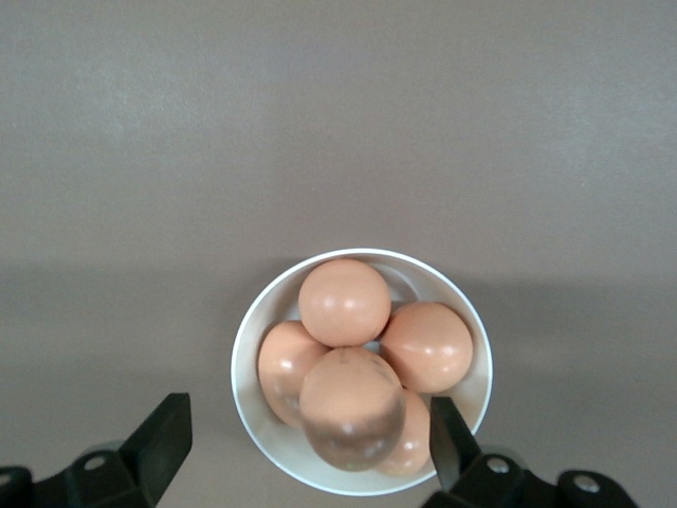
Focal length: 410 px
[request] I need to center on the smooth orange-brown egg at 426,341. Shift left or right?
[reply] right
[request] What is the distance that the fingertips are from the bowl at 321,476, in cm?
[reply] 5.5
[request] Guess how far the smooth orange-brown egg at 426,341 is from the lens. (Unit: cm)
[reply] 17.8
